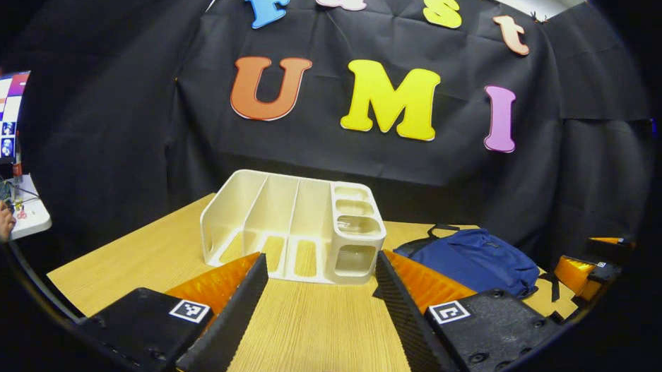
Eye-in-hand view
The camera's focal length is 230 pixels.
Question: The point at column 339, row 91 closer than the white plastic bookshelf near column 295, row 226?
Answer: no

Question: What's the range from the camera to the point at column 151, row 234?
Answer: around 416 mm

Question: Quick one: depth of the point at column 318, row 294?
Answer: around 386 mm

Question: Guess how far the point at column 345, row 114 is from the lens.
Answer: around 743 mm

